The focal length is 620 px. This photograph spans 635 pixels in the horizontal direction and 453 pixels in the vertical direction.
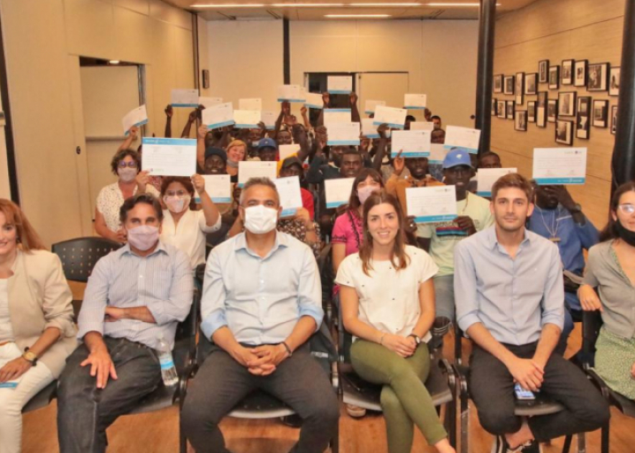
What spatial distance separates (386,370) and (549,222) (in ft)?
6.52

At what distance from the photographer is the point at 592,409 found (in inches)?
114

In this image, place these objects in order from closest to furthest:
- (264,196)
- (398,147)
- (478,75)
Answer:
(264,196), (398,147), (478,75)

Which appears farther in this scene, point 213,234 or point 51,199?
point 51,199

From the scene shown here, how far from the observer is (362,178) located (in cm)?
428

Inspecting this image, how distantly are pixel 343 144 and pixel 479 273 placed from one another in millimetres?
3367

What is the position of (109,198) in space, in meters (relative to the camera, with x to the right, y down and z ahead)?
(-1.66, -0.22, 4.92)

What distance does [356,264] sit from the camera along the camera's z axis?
132 inches

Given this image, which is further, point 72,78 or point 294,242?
point 72,78

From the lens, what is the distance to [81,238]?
13.4 ft

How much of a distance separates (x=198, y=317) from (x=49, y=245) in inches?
160

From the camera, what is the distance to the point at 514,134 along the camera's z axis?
13287 millimetres

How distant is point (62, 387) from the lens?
2.93 m

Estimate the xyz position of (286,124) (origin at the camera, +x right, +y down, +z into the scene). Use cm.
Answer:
(-47, -154, 927)

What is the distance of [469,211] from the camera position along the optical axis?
14.5ft

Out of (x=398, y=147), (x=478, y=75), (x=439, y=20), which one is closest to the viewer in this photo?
(x=398, y=147)

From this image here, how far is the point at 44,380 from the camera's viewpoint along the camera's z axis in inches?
120

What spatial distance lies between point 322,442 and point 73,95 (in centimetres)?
627

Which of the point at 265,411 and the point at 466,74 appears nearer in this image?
the point at 265,411

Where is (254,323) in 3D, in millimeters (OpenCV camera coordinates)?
(-329, 504, 3209)

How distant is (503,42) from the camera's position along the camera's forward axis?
14123 millimetres

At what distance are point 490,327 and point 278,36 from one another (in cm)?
1312

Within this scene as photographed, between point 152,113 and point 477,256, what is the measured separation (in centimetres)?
861
